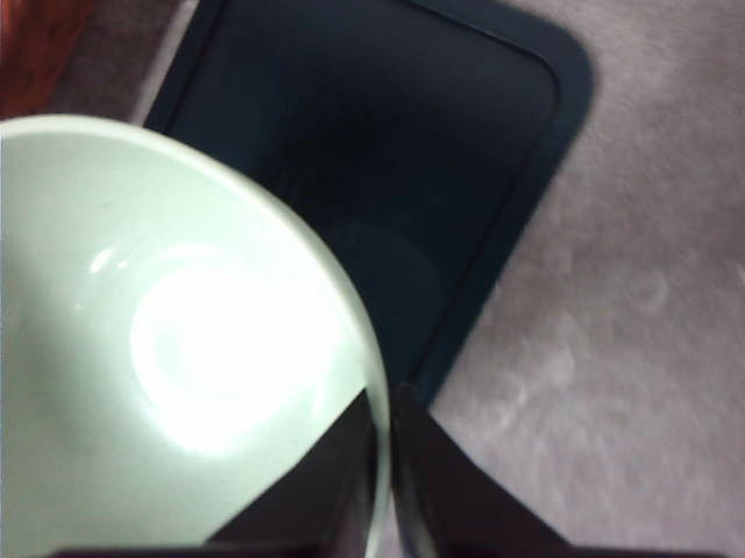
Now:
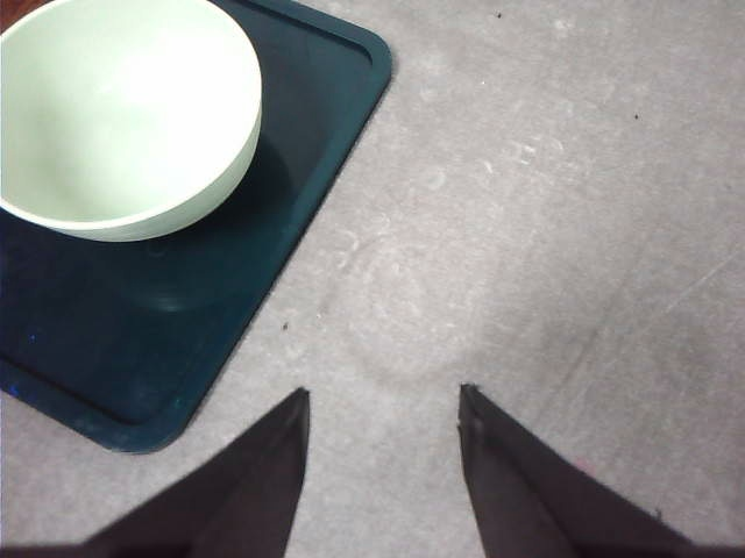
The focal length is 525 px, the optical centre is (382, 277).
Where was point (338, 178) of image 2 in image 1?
[498, 287]
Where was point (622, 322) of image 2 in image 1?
out of view
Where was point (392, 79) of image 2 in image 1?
[590, 108]
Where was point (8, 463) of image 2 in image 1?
out of view
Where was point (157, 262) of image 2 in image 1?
hidden
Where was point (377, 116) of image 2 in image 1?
[561, 180]
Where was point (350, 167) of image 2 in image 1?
[517, 271]
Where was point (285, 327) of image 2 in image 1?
hidden
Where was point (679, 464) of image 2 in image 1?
out of view
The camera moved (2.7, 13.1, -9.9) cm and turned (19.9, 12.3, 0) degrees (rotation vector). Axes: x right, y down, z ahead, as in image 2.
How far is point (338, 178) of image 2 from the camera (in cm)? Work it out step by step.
In image 1: (498, 287)
Lens distortion: small
Corrected for the turn = (498, 287) rotated by (-19.9, -12.3, 0) degrees = (386, 476)
Parallax in y = 476 - 178 = 298 px
Pixels from centre = 476 - 277 = 199 px
Depth = (focal length * move down - pixels from centre * move ahead) / parallax = (525 * 13.1 - 199 * (-9.9)) / 298 = (6877.5 - (-1970.1)) / 298 = 8847.6 / 298 = 29.7 cm
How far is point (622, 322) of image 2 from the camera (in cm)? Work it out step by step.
In image 1: out of view, so can't triangulate
Depth by eye ≈ 27.1 cm
